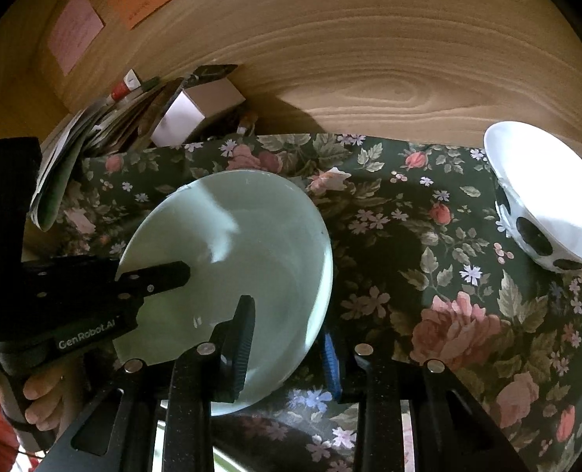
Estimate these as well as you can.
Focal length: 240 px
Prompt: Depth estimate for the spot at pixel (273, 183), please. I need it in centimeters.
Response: Estimated at 14.3 centimeters.

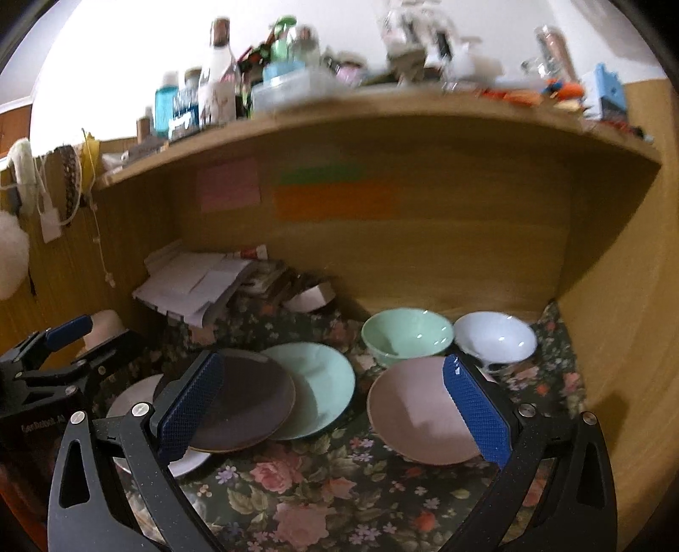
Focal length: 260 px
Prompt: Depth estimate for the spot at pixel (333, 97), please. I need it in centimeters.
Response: Estimated at 15.3 centimeters.

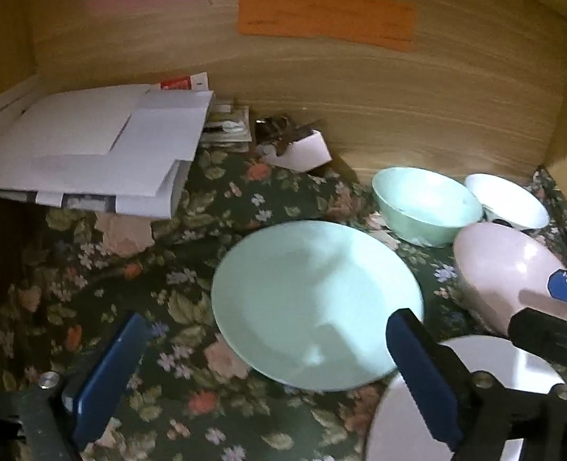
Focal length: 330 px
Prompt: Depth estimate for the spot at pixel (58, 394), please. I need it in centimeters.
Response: Estimated at 6.0 centimeters.

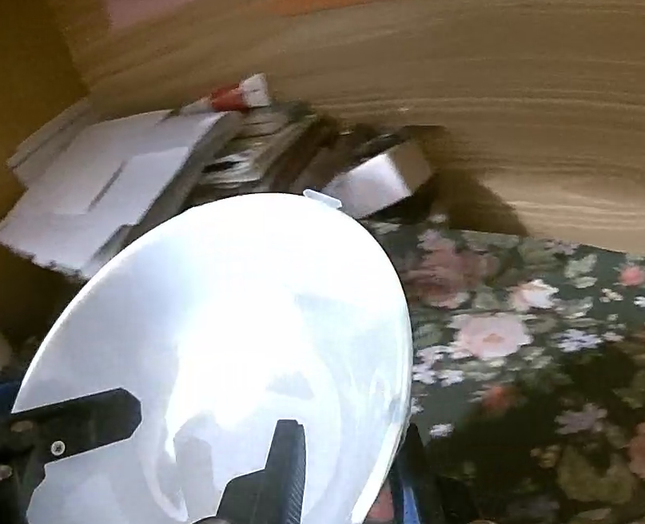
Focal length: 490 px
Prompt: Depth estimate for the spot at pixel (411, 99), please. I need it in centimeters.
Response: Estimated at 35.1 centimeters.

